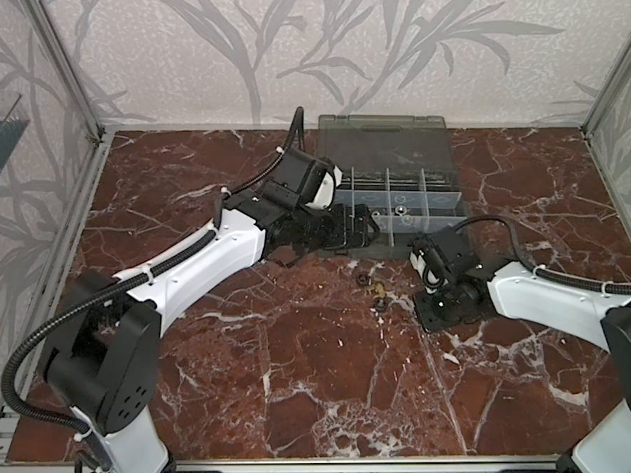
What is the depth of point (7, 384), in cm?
43.6
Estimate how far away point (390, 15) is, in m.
1.063
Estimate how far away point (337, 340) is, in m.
0.913
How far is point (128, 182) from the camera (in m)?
1.144
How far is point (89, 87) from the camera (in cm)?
118.8
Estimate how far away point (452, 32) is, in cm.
109.4
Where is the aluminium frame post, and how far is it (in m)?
(623, 65), 1.114 m
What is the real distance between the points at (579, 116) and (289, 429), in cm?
97.7
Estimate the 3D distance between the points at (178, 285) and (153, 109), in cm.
81.8
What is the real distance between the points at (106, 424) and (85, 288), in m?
0.120
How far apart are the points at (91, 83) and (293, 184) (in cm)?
71.8
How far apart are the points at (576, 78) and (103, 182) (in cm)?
109.0
